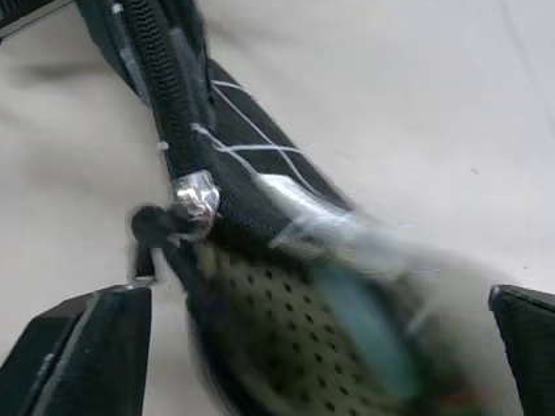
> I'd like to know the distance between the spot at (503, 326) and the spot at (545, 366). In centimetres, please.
1.6 cm
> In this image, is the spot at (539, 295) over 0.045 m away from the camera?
Yes
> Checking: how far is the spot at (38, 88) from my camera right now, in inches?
8.9 in
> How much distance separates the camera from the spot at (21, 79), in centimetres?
22.7 cm
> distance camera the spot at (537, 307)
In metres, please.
0.088 m
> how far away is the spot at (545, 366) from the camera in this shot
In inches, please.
3.3 in
